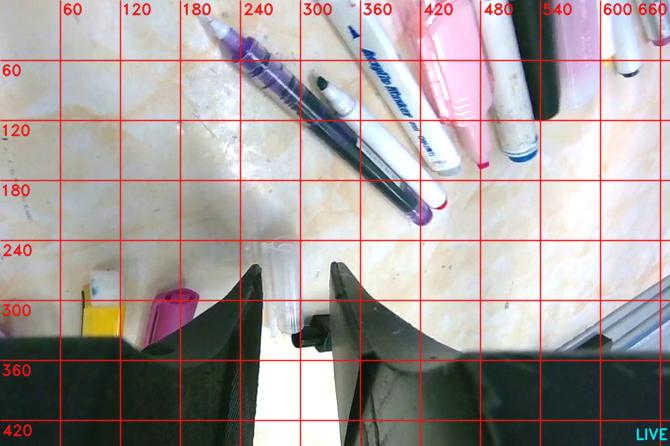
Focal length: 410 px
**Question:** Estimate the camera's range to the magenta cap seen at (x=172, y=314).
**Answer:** 5.4 inches

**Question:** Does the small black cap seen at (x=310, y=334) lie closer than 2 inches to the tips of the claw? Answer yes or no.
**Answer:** Yes

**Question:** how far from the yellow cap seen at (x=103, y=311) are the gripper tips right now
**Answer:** 2.6 inches

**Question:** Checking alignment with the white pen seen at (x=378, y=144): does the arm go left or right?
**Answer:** Right

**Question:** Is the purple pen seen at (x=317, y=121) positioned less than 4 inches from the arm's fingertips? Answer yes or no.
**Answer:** Yes

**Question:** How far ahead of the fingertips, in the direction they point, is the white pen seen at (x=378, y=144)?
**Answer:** 1.5 inches

